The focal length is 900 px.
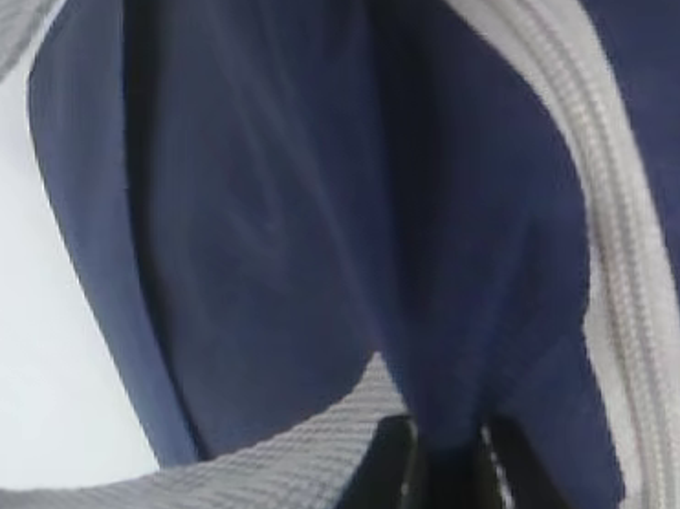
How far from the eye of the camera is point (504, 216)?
11.5cm

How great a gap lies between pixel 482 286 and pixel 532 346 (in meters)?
0.010

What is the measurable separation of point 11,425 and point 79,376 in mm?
29

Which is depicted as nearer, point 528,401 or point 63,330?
point 528,401

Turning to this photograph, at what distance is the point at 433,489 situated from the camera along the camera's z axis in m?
0.101

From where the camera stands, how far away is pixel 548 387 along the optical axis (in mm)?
115

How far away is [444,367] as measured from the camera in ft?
0.365

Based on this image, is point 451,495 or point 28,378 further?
point 28,378

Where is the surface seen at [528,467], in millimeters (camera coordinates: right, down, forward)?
(21, 24, 101)

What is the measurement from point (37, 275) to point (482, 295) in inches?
11.02

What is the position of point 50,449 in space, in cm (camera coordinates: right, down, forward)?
(-10.7, 7.3, 35.2)

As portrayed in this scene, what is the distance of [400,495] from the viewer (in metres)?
0.094

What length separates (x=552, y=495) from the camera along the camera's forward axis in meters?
0.095

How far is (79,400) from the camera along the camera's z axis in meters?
0.354

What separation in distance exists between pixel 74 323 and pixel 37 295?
0.057 ft

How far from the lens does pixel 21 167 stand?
0.365 meters
